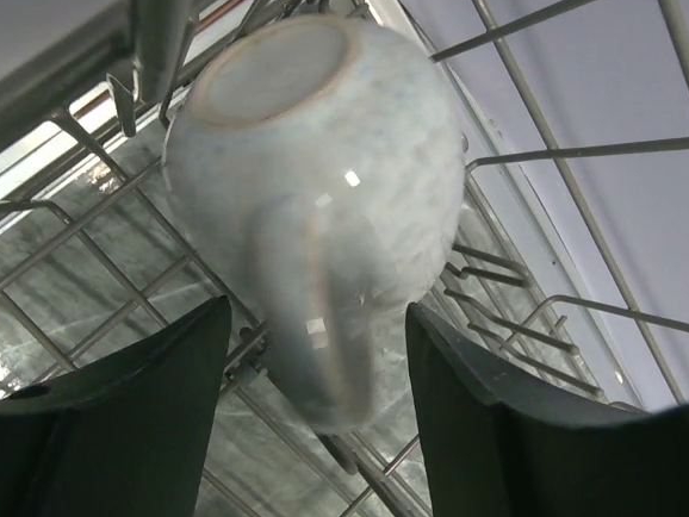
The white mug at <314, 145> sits 0.117m from the camera.
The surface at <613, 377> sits 0.403m from the camera.
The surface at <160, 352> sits 0.097m from the camera.
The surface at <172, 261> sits 0.246m from the camera.
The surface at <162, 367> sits 0.095m from the camera.
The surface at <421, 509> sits 0.336m from the camera.
